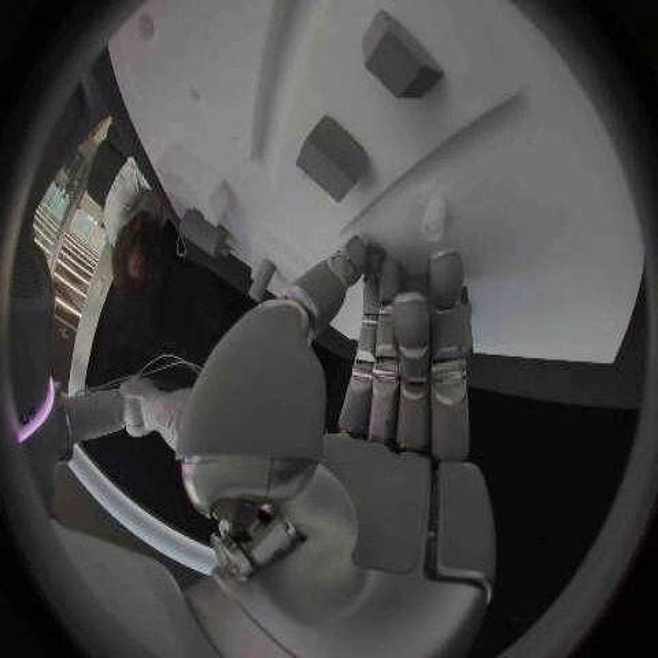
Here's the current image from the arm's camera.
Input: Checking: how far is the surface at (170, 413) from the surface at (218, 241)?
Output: 26.8 cm.
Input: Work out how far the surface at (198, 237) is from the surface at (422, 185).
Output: 23.1 cm.
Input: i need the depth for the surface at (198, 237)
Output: 18.0 cm.
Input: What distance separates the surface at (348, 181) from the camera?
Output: 5.3 cm.
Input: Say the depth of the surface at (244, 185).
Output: 11.4 cm.
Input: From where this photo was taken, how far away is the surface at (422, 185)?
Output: 6.3 cm.
